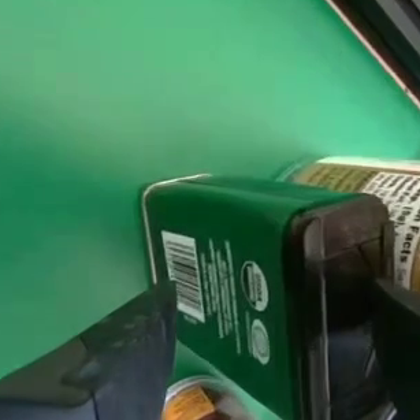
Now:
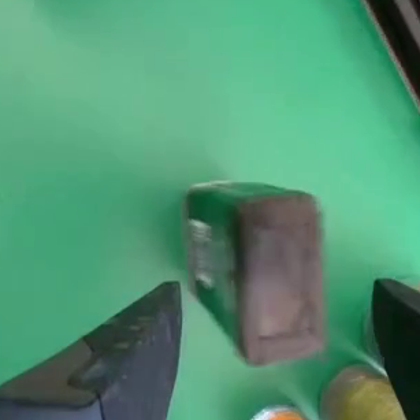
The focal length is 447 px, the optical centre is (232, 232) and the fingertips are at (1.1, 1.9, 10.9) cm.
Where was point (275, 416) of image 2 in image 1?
[176, 397]
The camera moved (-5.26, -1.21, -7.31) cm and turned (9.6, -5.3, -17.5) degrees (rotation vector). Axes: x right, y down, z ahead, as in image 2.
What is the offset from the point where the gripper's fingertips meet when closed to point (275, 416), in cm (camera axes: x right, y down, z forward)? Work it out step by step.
In image 1: (176, 397)
Lens distortion: small
Corrected for the turn = (176, 397) rotated by (-9.6, 5.3, 17.5) degrees = (153, 464)
Disparity in x = 153 − 275 = -122 px
Pixels from centre = 153 − 232 = -79 px
Depth = (focal length × move right − pixels from centre × move ahead) / disparity = (447 × (-5.26) − (-79) × (-7.31)) / (-122) = (-2351.22 − 577.49) / (-122) = -2928.71 / (-122) = 24.0 cm
Right of the camera = (x − centre x) × depth / focal length = (275 − 232) × 24.0 / 447 = 2.3 cm
Down from the camera = (y − centre y) × depth / focal length = (416 − 232) × 24.0 / 447 = 9.9 cm
Offset = (right, down, depth) − fingertips = (2.3, 9.9, 24.0) − (1.1, 1.9, 10.9) = (1.2, 8.0, 13.1) cm
Between the fingers? no
